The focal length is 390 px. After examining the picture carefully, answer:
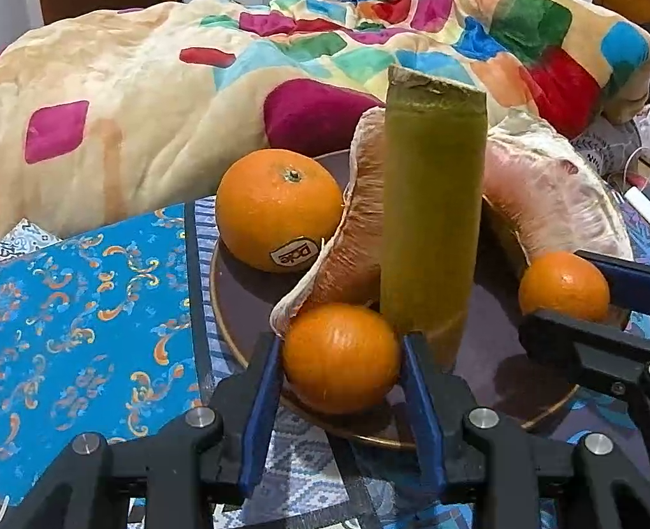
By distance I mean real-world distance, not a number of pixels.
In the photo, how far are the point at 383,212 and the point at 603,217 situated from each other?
0.324ft

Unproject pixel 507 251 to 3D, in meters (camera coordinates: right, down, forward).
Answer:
(0.087, -0.005, 0.172)

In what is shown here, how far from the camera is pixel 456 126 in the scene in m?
0.104

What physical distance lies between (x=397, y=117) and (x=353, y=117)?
300 mm

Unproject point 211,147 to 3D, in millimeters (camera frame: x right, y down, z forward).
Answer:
(-115, -116, 372)

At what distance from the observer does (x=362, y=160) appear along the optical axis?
14.4cm

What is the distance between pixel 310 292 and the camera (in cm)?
15.1

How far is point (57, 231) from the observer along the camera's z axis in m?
0.367

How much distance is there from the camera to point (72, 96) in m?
0.400

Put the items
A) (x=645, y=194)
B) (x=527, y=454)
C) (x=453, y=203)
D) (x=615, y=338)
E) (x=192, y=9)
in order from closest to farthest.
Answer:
(x=527, y=454)
(x=615, y=338)
(x=453, y=203)
(x=645, y=194)
(x=192, y=9)

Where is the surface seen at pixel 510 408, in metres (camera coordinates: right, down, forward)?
(0.070, 0.057, 0.132)

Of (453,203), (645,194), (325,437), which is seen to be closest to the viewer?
(453,203)

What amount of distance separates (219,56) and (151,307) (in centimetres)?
45.1

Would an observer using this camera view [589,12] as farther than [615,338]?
Yes

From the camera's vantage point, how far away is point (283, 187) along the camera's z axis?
16.7cm

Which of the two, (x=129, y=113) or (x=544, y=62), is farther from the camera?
(x=544, y=62)

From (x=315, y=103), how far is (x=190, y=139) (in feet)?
0.444

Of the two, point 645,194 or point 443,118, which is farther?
point 645,194

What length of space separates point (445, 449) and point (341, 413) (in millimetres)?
54

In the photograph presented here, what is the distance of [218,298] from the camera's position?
0.547ft

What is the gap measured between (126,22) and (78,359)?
0.777 meters

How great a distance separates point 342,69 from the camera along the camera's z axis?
0.483m

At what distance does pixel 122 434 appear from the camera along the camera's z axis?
14.1cm
